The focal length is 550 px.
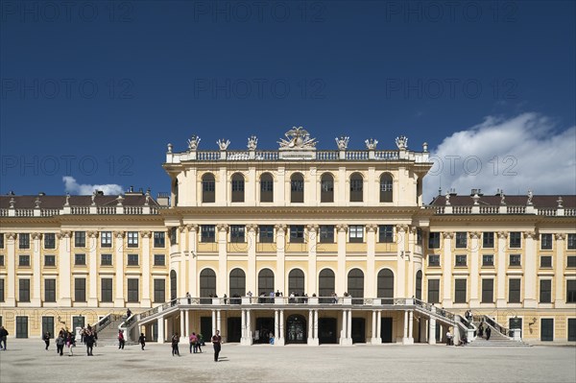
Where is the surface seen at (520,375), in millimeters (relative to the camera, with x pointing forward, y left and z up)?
(26641, -11191, -8860)

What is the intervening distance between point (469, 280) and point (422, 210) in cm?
899

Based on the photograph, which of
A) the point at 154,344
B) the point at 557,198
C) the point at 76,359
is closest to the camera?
the point at 76,359

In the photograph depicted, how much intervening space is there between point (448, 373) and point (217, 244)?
92.7ft

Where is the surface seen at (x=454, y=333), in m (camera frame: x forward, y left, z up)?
(48.22, -14.49, -12.36)

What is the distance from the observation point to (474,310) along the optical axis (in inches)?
2106

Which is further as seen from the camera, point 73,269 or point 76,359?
point 73,269

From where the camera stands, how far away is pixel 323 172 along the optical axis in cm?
5144

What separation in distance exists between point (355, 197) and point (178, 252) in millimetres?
17643

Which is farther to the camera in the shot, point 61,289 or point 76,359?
point 61,289

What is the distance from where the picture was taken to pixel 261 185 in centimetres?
5156

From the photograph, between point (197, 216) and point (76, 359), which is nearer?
point (76, 359)

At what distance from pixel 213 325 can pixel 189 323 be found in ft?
10.6

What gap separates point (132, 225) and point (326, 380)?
35173mm

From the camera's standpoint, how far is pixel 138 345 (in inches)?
1826

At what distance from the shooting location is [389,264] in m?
51.0

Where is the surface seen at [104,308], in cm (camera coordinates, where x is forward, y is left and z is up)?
(5462, 1812, -1154)

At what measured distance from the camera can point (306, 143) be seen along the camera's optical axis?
5191cm

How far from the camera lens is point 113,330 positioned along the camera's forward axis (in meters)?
49.2

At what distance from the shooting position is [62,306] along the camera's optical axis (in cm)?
5484

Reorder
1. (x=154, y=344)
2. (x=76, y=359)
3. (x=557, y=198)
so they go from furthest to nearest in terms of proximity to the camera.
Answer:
(x=557, y=198)
(x=154, y=344)
(x=76, y=359)

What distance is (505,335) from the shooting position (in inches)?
1891

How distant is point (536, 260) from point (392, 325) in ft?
52.6
